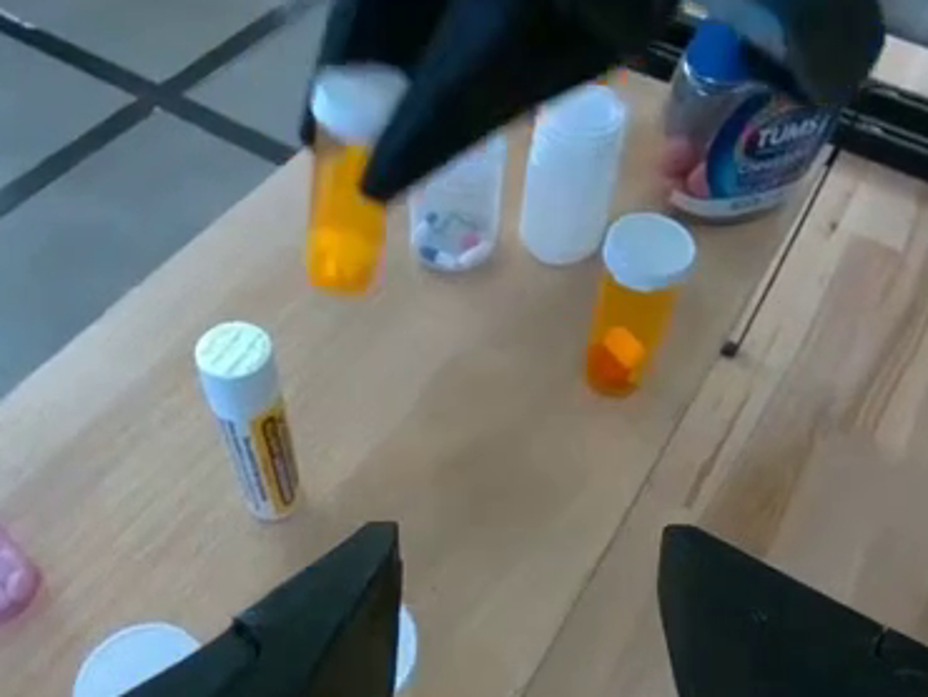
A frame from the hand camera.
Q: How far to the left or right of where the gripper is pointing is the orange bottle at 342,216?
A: left: 4.7 cm
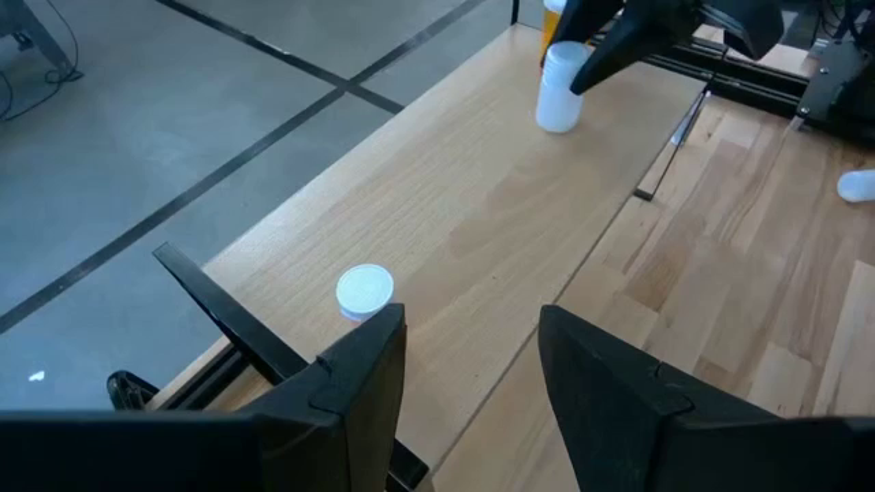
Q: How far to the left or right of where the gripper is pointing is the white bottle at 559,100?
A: right: 7.9 cm
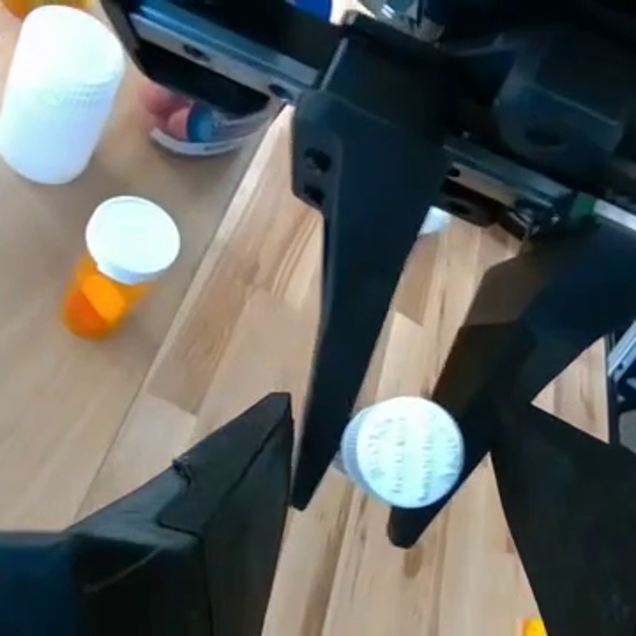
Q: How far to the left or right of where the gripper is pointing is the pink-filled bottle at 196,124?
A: left: 7.7 cm
